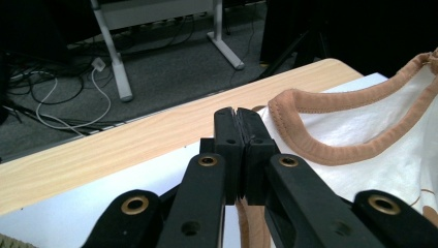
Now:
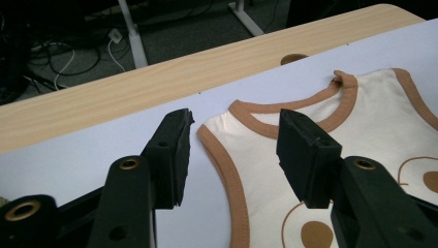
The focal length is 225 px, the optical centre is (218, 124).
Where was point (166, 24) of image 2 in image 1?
[149, 52]
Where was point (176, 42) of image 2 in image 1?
[158, 70]
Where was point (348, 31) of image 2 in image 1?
[303, 84]
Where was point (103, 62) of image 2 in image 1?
[87, 90]
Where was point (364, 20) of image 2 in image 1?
[315, 73]
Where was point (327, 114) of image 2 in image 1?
hidden
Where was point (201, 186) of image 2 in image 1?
hidden
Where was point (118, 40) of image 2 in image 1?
[101, 68]
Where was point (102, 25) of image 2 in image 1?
[85, 53]
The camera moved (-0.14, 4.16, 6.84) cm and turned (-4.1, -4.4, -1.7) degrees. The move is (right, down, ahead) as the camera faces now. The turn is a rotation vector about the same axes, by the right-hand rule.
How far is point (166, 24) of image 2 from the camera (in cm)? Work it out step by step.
In image 1: (149, 52)
Lens distortion: small
Without the rotation = (149, 52) rotated by (4.1, 4.4, 1.7) degrees = (168, 34)
Shift in y = 34 − 24 = 10 px
Pixels from centre = 34 − 124 = -90 px
Depth = (focal length × move down − pixels from centre × move ahead) / shift = (225 × 4.16 − (-90) × 6.84) / 10 = (936 − (-615.6)) / 10 = 1551.6 / 10 = 155.2 cm
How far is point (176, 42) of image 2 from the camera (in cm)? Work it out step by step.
In image 1: (158, 70)
Lens distortion: small
Without the rotation = (158, 70) rotated by (4.1, 4.4, 1.7) degrees = (177, 52)
Shift in y = 52 − 42 = 10 px
Pixels from centre = 52 − 124 = -72 px
Depth = (focal length × move down − pixels from centre × move ahead) / shift = (225 × 4.16 − (-72) × 6.84) / 10 = (936 − (-492.48)) / 10 = 1428.48 / 10 = 142.8 cm
